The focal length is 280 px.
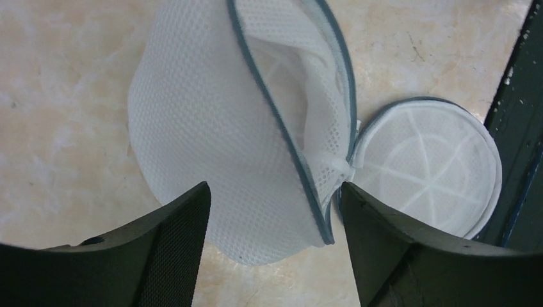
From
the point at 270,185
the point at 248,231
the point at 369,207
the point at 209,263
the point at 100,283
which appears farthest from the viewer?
the point at 209,263

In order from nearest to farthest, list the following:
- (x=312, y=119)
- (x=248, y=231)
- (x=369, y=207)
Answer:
(x=369, y=207)
(x=248, y=231)
(x=312, y=119)

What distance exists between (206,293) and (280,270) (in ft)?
0.233

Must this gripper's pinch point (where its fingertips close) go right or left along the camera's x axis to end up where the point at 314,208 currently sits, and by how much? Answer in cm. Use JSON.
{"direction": "right", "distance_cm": 2.1}

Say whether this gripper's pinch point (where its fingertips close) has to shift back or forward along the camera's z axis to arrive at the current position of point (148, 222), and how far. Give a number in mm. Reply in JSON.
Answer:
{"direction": "back", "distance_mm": 59}

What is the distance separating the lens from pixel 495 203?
0.267m

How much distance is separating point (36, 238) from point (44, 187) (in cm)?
4.4

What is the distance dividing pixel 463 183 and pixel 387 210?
8.32 inches

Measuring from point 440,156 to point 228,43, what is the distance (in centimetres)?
22.2

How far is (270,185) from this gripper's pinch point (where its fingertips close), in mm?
10

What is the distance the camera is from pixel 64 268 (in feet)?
0.155

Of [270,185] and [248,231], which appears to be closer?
[270,185]

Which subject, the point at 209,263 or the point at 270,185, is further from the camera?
the point at 209,263

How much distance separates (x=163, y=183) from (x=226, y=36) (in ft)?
0.361

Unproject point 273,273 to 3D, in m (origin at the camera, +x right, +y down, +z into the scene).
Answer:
(-0.002, 0.112, 0.258)

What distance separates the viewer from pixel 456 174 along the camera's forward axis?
0.261m

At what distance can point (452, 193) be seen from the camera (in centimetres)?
26.1

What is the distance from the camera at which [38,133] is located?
0.222m

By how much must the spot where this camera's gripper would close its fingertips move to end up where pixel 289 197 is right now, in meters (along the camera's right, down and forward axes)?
(0.008, 0.006, 0.008)

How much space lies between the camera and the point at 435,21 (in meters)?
0.255

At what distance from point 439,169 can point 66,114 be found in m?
0.329

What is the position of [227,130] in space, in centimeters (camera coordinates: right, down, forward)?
(-2.7, -1.3, 15.5)

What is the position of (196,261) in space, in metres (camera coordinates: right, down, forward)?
(-0.035, 0.048, 0.122)

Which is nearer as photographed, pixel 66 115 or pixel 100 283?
pixel 100 283

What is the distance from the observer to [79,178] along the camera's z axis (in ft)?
0.750

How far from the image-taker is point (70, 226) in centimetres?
23.1

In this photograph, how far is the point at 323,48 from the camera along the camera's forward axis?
189mm
